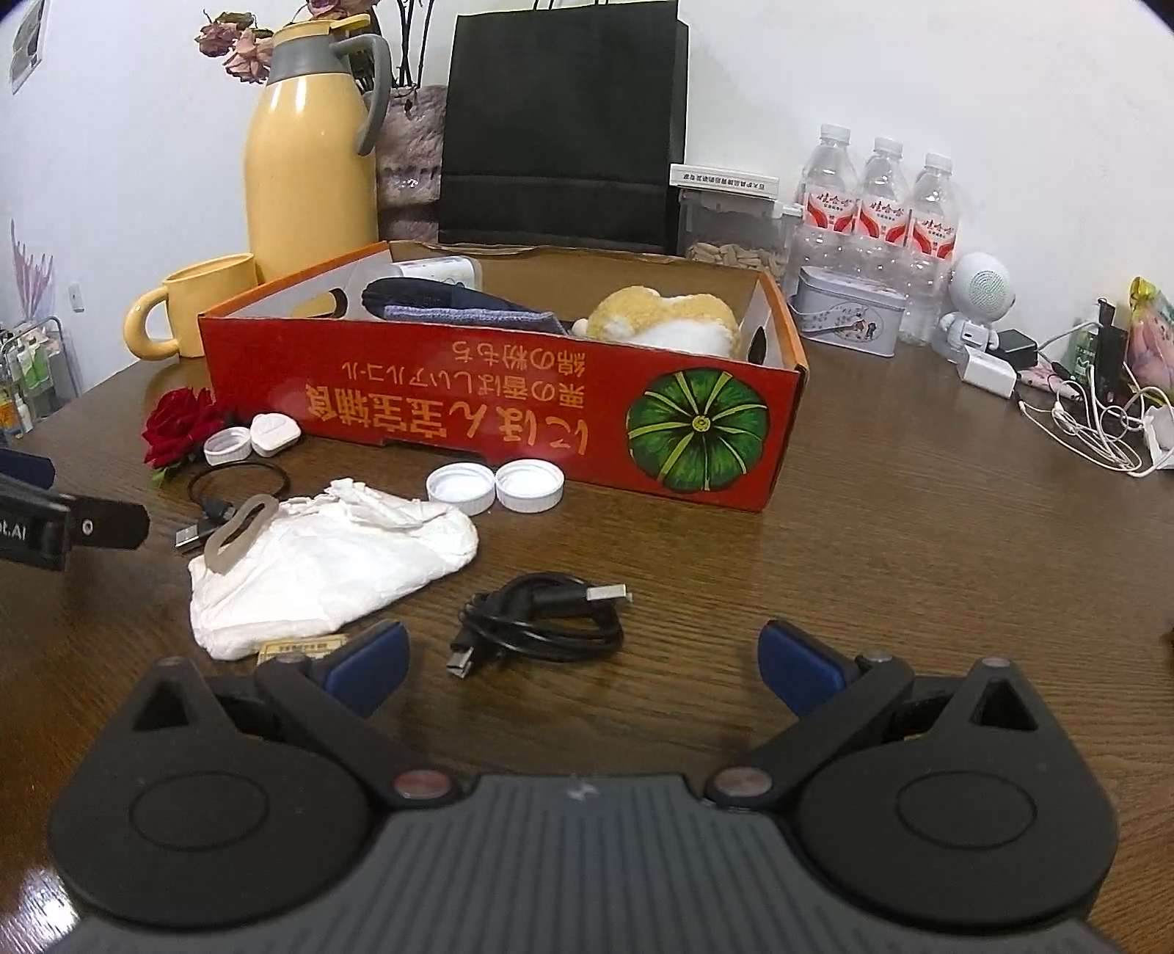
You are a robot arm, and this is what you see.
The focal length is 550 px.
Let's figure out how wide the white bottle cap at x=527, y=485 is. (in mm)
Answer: I'd put it at 29 mm.
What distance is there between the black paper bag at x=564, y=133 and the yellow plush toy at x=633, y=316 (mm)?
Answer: About 285 mm apart.
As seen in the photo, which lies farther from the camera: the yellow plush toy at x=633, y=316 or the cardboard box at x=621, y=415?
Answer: The yellow plush toy, I'd say.
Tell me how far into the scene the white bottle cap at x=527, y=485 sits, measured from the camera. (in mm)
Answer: 239 mm from the camera.
